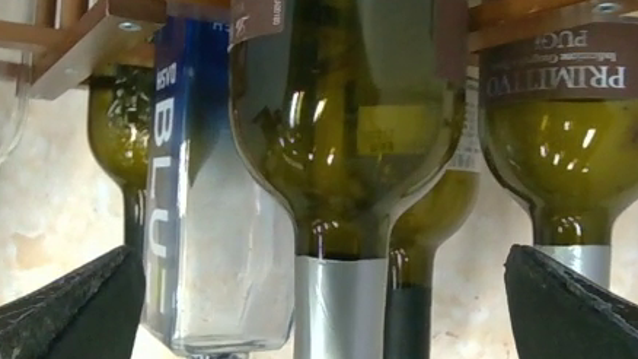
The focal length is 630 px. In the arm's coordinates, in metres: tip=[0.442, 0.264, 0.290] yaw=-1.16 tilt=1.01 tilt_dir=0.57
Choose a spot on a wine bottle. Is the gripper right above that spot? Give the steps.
Wine bottle: pixel (433, 221)
Going straight down, the gripper lands at: (357, 255)
Gap right in the image ≈ 0.010 m
Gap up in the image ≈ 0.015 m
Image right, in the arm's axes = (cos(yaw), sin(yaw)) = (cos(-1.16), sin(-1.16)) = (0.399, -0.917)
Image up, in the arm's axes = (-sin(yaw), cos(yaw)) = (0.917, 0.399)
Move = gap right · image right + gap up · image up = 0.010 · (0.399, -0.917) + 0.015 · (0.917, 0.399) = (0.018, -0.003) m
Target = tip + move = (0.442, 0.264) + (0.018, -0.003) = (0.460, 0.261) m
Length of the move = √(0.018² + (-0.003)²) = 0.018 m
Lined up (within 0.02 m)? 0.018 < 0.02, so yes
